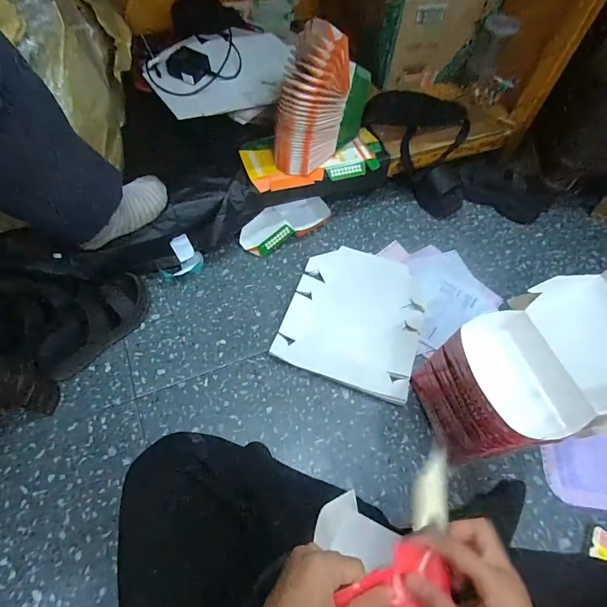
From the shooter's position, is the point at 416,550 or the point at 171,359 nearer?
the point at 416,550

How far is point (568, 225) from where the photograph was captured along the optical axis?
1.062 metres

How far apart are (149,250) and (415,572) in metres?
0.741

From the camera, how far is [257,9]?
1.126m

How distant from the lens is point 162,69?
2.843 ft

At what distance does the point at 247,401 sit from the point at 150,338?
0.255 meters

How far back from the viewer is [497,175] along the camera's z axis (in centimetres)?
111.1

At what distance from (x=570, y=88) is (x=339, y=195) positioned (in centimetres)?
74.2

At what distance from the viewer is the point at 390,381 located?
76.3 centimetres

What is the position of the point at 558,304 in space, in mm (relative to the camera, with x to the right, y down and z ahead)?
(388, 2, 560)

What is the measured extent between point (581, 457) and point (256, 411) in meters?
0.628

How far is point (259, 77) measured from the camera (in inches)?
35.36

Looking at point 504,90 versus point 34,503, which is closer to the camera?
point 34,503

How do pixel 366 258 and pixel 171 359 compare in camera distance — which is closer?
pixel 171 359

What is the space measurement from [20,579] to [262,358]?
1.666 ft

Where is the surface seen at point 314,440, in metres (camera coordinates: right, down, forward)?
(0.021, 0.260, 0.698)

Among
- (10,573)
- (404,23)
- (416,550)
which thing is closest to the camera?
(416,550)

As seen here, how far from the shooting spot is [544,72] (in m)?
0.997

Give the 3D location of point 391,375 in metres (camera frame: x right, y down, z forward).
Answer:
(0.186, 0.151, 0.774)

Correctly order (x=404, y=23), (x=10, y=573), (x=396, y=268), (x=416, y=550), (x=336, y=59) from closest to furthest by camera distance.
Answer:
(x=416, y=550)
(x=10, y=573)
(x=336, y=59)
(x=396, y=268)
(x=404, y=23)

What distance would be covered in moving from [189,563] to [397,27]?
4.095 feet

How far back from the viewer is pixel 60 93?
574mm

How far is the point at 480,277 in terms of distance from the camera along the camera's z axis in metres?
0.954
